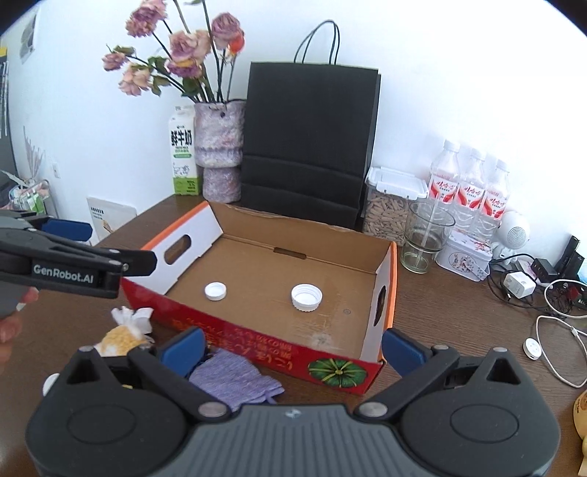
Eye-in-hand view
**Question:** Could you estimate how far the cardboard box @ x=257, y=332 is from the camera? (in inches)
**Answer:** Estimated at 9.8 inches.

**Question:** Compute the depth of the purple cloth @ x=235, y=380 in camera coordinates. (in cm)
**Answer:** It's roughly 26.1 centimetres from the lens.

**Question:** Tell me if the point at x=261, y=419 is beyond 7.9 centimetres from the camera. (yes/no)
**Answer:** No

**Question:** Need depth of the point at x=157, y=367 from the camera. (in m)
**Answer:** 0.071 metres.

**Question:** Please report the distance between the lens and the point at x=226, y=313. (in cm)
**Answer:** That's 35.6 centimetres.

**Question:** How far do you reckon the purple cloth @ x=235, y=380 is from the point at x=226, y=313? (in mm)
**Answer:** Looks like 113 millimetres.

